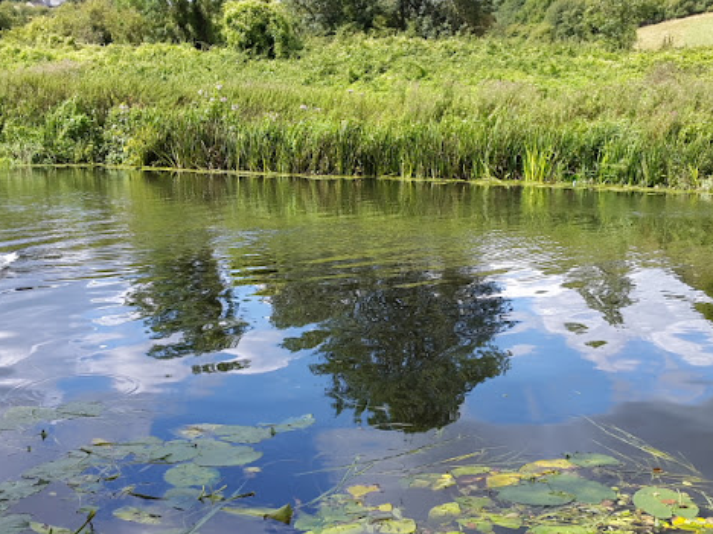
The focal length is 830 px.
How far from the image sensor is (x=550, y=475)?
3.41m

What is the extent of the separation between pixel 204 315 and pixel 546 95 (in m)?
16.3

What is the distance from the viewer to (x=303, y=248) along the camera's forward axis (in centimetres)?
896

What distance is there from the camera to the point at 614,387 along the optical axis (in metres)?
4.63

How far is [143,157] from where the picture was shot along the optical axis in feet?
65.3

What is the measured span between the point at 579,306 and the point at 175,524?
4.34 meters

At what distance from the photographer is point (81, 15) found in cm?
4504

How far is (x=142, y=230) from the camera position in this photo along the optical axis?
1013cm

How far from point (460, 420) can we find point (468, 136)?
13661 millimetres

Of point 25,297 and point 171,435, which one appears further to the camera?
point 25,297

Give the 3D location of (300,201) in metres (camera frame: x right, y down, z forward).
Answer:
(-0.89, -1.04, 13.26)

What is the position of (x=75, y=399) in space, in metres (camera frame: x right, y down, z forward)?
(-1.47, 0.69, 4.31)

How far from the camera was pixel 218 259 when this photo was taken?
8.42 m

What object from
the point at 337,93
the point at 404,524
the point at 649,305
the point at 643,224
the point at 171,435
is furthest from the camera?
the point at 337,93

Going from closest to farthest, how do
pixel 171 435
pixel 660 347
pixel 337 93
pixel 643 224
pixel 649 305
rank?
pixel 171 435 < pixel 660 347 < pixel 649 305 < pixel 643 224 < pixel 337 93

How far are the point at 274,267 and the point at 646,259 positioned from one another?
3.83 m

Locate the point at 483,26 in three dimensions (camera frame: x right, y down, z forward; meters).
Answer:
(7.85, -14.83, 51.53)

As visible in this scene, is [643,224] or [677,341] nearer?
[677,341]

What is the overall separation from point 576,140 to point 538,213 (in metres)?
5.05

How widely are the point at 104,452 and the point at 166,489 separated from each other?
51 centimetres

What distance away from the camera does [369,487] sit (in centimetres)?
330

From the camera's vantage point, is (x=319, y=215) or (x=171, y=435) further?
(x=319, y=215)

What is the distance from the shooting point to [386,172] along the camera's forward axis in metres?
18.0
